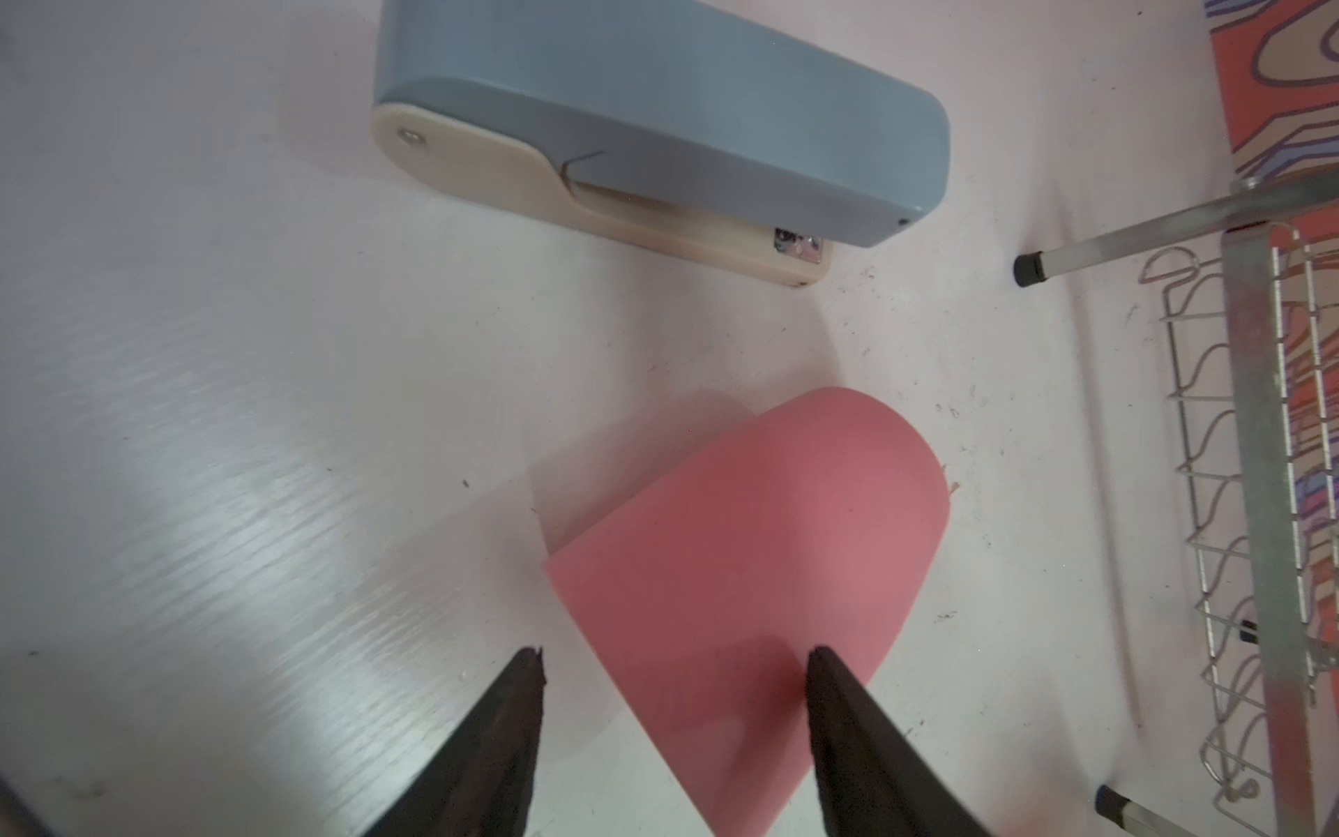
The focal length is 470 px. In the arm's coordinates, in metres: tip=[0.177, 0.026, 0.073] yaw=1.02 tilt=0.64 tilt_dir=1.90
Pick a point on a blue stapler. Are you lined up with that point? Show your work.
Blue stapler: at (648, 123)
Where the gripper would land if it went straight down: (669, 682)
Error right in the picture ≈ 0.001 m
Error up in the picture ≈ 0.112 m
Picture right, in the arm's axes = (cos(yaw), sin(yaw)) = (cos(1.02), sin(1.02)) = (0.523, 0.852)
Picture up, in the arm's axes = (-sin(yaw), cos(yaw)) = (-0.852, 0.523)
Move = error right × picture right + error up × picture up = 0.001 × (0.523, 0.852) + 0.112 × (-0.852, 0.523) = (-0.095, 0.059) m
Target = tip + move = (0.177, 0.026) + (-0.095, 0.059) = (0.082, 0.085) m
Length of the move = √((-0.095)² + 0.059²) = 0.112 m
Lined up (within 0.02 m)? 0.112 ≥ 0.02, so no
